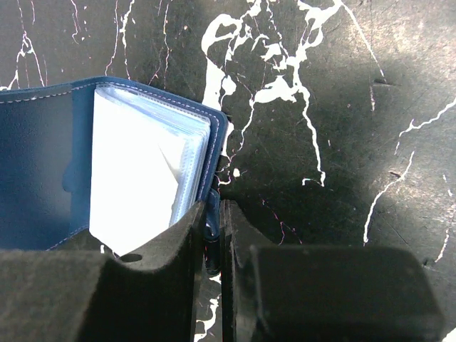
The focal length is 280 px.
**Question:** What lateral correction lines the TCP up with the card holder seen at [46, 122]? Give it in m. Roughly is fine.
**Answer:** left 0.07

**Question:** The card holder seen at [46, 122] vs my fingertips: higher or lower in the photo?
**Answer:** higher

